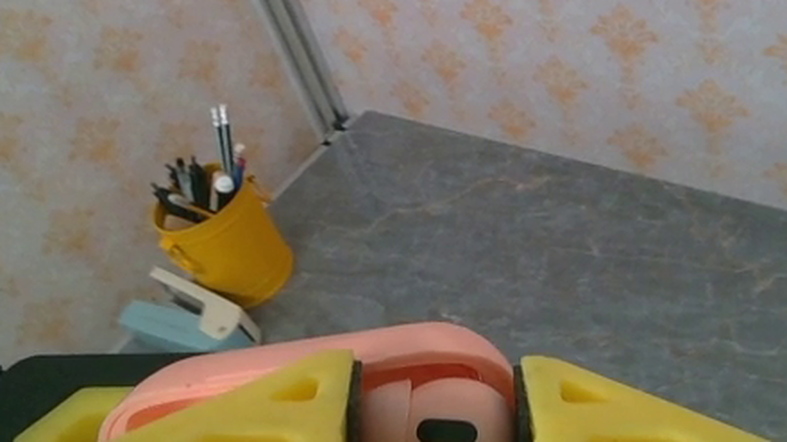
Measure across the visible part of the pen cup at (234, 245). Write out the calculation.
Actual span: about 10.0 cm
Endpoints: (176, 263), (279, 232)
Span in the image = sqrt((279 - 176)^2 + (263 - 232)^2) = 108 px
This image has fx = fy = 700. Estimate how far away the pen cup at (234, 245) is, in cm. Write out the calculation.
Depth = focal length * actual span / span in the image = 700 * 10.0 / 108 = 64.8 cm
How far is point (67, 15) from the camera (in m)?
0.662
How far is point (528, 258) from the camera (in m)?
0.635
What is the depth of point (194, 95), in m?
0.788
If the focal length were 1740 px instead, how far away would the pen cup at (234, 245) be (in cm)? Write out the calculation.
Depth = focal length * actual span / span in the image = 1740 * 10.0 / 108 = 161.1 cm
